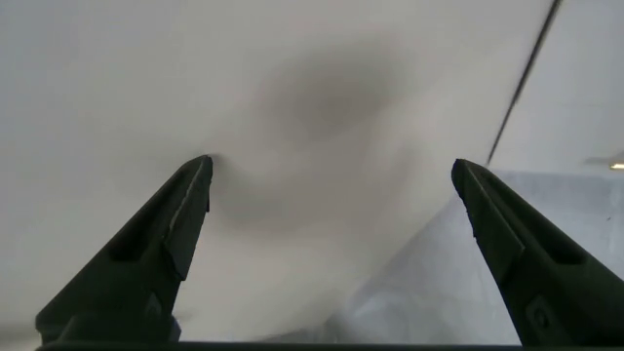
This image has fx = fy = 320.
Tell me how far into the scene pixel <549, 86> sits, measured from the camera. Answer in a sentence.
From the look of it, pixel <549, 86> is 34.2 cm from the camera.

does the camera sit more than 99 cm from pixel <449, 302>
Write 1 for yes and 0 for no.
0

Camera-to-pixel <570, 185> range? Answer in a sentence.
In this image, the depth of pixel <570, 185> is roughly 61.8 cm.

Need depth of pixel <579, 105> from the camera. Answer in a sentence.
The range from the camera to pixel <579, 105> is 36.4 cm.

Work out how far pixel <549, 86> is from pixel <571, 215>. Answer in a sentence.
The distance from pixel <549, 86> to pixel <571, 215> is 38.9 cm.

Can you tell how far pixel <527, 184> is from the camera? Answer in a sentence.
The distance between the lens and pixel <527, 184> is 64.2 cm.

depth from camera for pixel <571, 215>
Answer in a sentence.
The distance between the lens and pixel <571, 215> is 59.9 cm.

Work out how far pixel <387, 304> is from the camera's viewpoint. Answer in a sentence.
Pixel <387, 304> appears at a camera distance of 65.7 cm.

